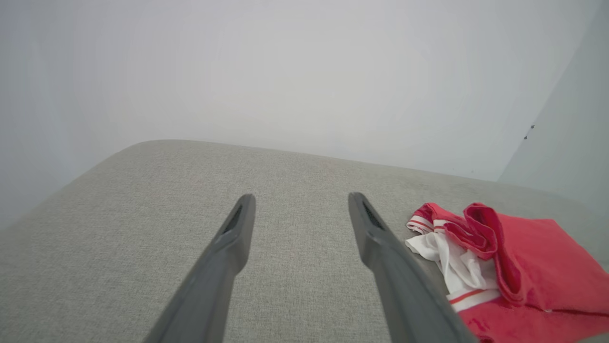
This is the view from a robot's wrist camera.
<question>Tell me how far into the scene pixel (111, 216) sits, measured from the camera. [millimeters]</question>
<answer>~275mm.</answer>
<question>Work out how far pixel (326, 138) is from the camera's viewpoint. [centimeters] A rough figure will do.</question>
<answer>~67cm.</answer>
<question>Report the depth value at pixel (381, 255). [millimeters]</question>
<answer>~70mm.</answer>
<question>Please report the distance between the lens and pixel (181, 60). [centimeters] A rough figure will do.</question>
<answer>~57cm.</answer>
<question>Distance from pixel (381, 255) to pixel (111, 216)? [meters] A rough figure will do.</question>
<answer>~0.33m.</answer>
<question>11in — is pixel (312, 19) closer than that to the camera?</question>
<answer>No.</answer>
